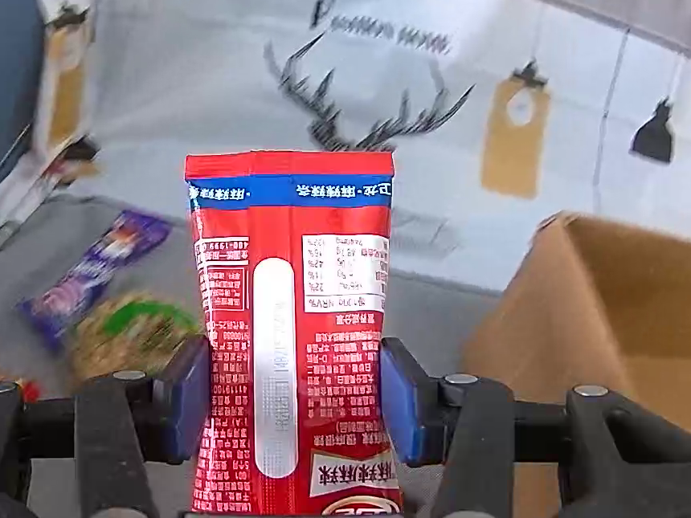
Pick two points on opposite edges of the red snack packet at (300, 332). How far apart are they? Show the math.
Actual size ≈ 4.4 cm
Edges: (207, 334), (381, 331)
Size in pixels = √((381 − 207)² + (334 − 331)²) = 174 px
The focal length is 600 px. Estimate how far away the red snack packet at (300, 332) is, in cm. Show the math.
Depth = focal length × actual size ÷ size in pixels = 600 × 4.4 ÷ 174 = 15.2 cm
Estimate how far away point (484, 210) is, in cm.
52.0
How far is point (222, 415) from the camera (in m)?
0.14
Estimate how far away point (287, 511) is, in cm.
13.1
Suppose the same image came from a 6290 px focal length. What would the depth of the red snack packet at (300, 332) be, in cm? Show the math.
Depth = focal length × actual size ÷ size in pixels = 6290 × 4.4 ÷ 174 = 159.1 cm
